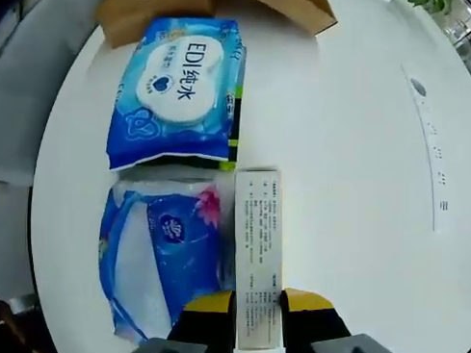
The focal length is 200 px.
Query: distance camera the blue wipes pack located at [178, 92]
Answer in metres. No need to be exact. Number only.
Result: 0.14
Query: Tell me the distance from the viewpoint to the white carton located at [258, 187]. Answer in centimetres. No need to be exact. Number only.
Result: 12
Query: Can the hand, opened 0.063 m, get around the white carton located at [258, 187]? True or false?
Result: true
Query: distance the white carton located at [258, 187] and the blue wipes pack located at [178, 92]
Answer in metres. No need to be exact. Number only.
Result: 0.11
